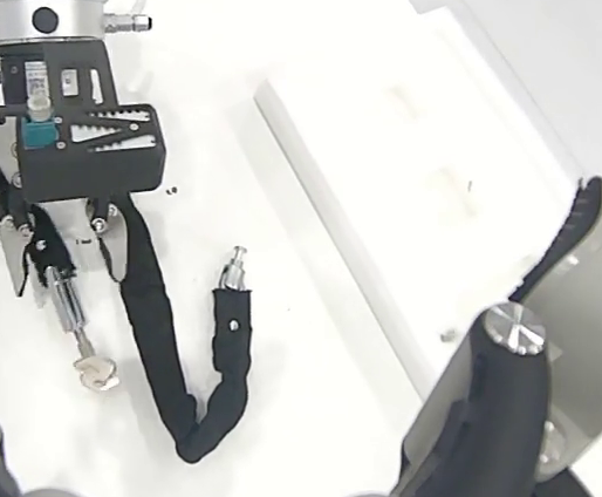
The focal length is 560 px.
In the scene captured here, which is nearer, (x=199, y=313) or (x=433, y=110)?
(x=199, y=313)

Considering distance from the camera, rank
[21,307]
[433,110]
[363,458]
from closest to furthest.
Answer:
[21,307]
[363,458]
[433,110]

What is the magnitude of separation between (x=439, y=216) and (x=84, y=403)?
1.031ft

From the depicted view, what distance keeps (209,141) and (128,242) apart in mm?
127

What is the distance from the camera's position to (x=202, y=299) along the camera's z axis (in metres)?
0.445

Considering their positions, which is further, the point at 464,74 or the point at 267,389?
the point at 464,74

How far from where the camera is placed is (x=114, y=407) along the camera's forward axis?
41.0 centimetres

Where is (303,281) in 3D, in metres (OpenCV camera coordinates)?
(-0.002, 0.026, 0.471)

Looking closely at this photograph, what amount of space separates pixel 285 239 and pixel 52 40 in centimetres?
24.7

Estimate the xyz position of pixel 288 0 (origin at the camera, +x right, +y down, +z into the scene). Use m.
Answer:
(-0.014, -0.246, 0.531)

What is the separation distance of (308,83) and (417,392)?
0.266 meters

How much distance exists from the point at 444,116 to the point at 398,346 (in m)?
0.204

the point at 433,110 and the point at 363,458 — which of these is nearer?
the point at 363,458

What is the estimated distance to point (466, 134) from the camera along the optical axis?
50.5 cm

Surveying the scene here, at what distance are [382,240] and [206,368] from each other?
0.552ft

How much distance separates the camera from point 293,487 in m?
0.433

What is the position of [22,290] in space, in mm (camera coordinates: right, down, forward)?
(-204, 31, 394)

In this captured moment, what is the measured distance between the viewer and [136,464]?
1.334 feet

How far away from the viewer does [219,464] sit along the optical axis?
42.2 cm

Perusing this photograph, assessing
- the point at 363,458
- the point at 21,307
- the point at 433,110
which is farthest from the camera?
the point at 433,110

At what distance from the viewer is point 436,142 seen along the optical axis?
0.498 metres

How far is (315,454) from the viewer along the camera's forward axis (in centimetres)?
44.2

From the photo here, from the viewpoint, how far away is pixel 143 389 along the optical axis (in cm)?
41.9
